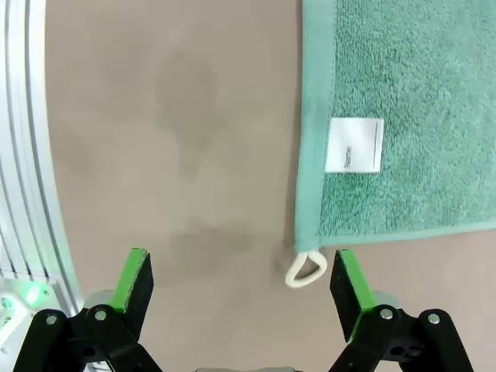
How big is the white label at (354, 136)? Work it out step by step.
Actual size ≈ 3.2 cm
Edge pixels: (353, 172), (355, 116)
Size in the image = √((355 - 353)² + (172 - 116)²) = 56 px
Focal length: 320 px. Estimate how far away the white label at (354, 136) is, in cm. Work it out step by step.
Distance = focal length · actual size / size in the image = 320 · 3.2 / 56 = 18.3 cm
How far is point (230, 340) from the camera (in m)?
0.219
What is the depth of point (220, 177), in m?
0.180
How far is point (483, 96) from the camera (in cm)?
17.1
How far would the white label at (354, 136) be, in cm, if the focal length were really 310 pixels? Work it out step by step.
Distance = focal length · actual size / size in the image = 310 · 3.2 / 56 = 17.7 cm
